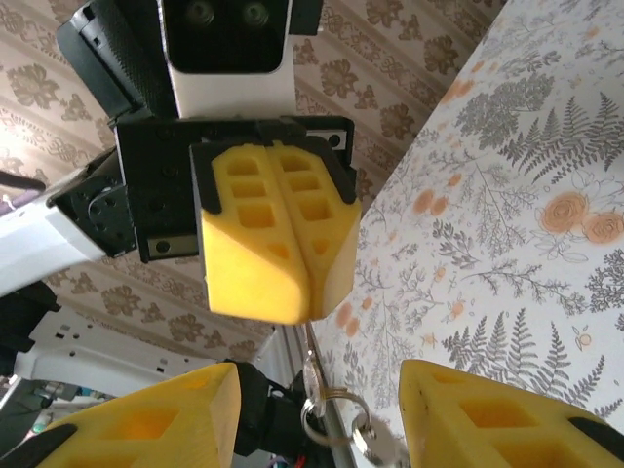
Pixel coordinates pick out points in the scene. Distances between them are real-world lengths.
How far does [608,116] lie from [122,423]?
425 mm

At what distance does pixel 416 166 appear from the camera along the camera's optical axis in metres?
0.60

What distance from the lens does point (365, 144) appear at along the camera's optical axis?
2.368ft

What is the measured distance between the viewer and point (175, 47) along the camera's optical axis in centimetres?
13.3

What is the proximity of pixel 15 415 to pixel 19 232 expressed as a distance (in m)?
0.83

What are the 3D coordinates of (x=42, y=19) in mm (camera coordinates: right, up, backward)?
(-411, 324, -568)

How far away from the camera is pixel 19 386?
81.7 cm

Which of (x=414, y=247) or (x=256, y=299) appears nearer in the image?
(x=256, y=299)

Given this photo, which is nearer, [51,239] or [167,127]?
[167,127]

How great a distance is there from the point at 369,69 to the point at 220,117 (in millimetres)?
597

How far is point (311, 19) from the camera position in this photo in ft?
0.45

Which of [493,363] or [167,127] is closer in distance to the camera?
[167,127]

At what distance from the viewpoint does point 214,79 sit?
0.475ft

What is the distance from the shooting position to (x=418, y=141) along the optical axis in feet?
2.08

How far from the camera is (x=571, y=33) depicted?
433 mm

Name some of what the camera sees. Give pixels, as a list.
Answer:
- key (309, 367)

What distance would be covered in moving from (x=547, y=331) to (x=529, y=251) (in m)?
0.08

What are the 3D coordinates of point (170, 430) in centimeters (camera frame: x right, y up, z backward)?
(-2.4, -3.2, -6.2)
